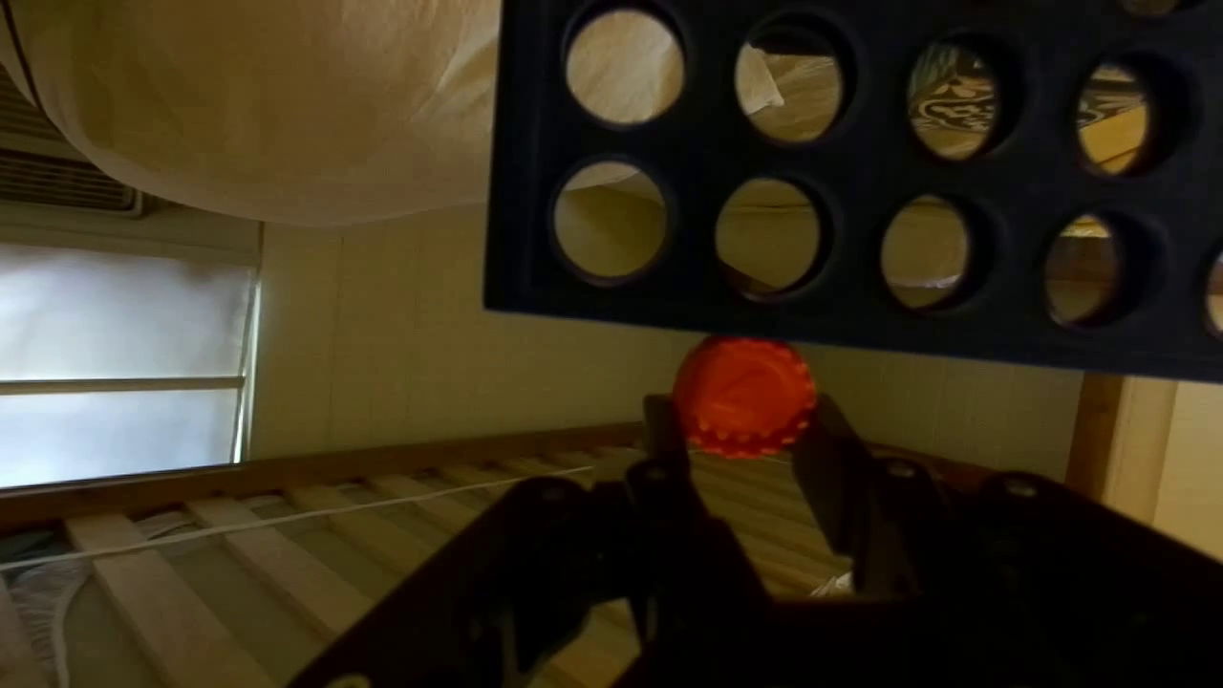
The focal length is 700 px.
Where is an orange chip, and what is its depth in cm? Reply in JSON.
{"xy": [746, 392], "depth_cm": 15.9}
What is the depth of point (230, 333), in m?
1.207
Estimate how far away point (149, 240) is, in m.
1.099
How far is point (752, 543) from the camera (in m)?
1.191
